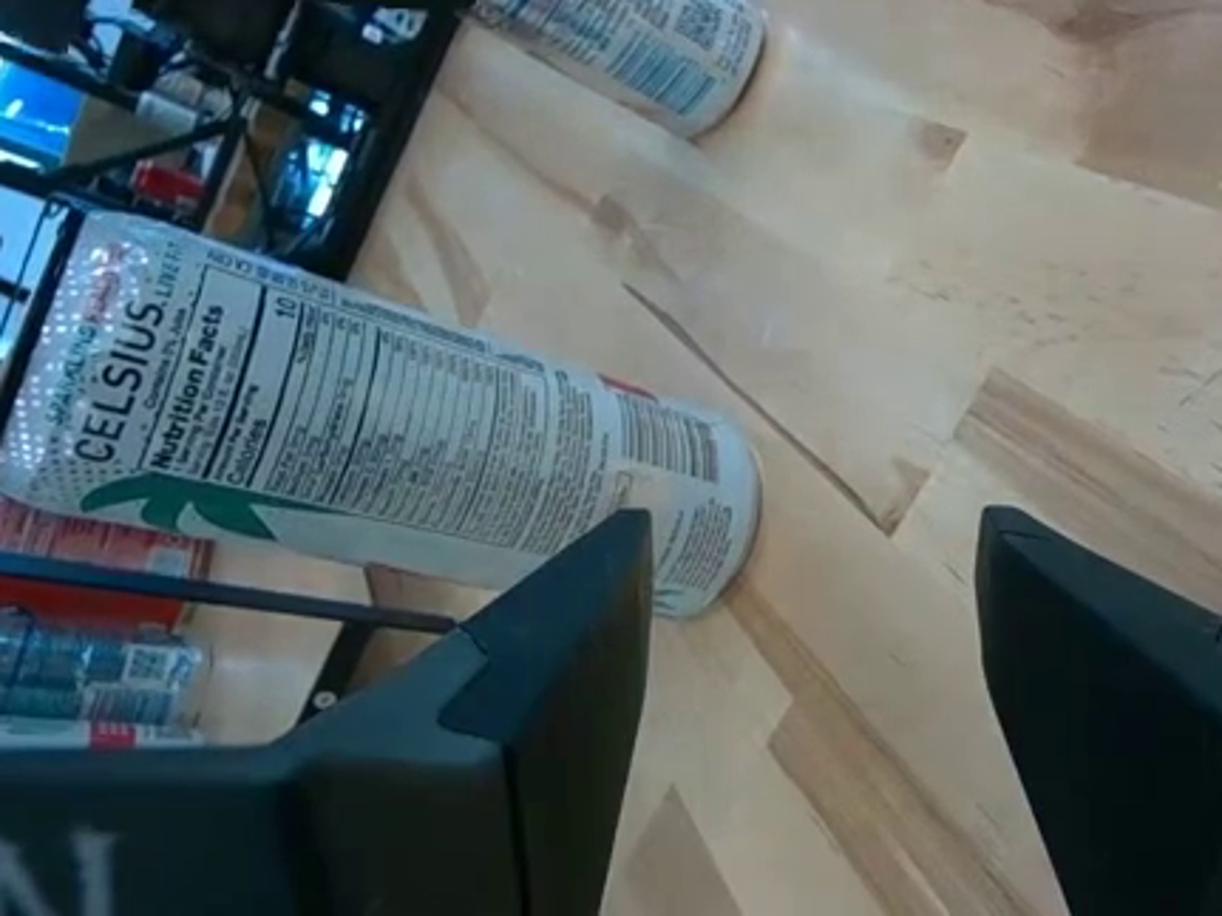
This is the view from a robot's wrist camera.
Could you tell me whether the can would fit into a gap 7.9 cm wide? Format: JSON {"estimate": true}
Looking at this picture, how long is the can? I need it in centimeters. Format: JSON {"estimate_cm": 15.3}
